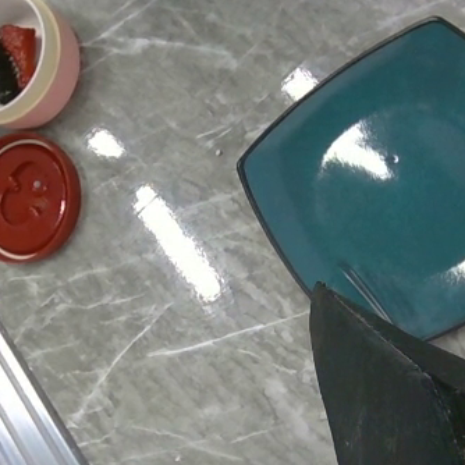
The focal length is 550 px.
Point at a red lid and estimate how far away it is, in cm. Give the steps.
Position in the image: (24, 188)
Opposite edges: (22, 132), (22, 261)
Size in the image = 261 - 132 = 129 px
True size ≈ 11.6 cm
Distance from the camera = focal length × true size / size in the image = 550 × 11.6 / 129 = 49.5 cm
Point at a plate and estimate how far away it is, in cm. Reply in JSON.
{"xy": [396, 191], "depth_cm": 36.8}
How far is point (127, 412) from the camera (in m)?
0.45
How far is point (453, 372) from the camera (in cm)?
8.7
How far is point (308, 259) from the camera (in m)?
0.39
